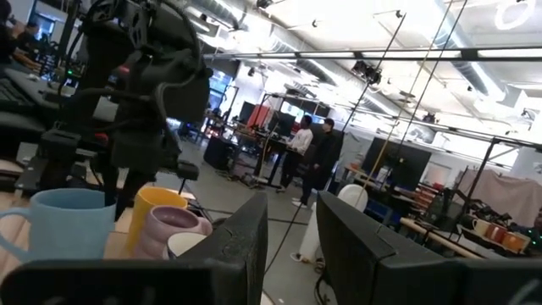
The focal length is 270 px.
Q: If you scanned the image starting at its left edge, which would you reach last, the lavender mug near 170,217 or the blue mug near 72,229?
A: The lavender mug
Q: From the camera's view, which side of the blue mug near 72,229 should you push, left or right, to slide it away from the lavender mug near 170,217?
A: Right
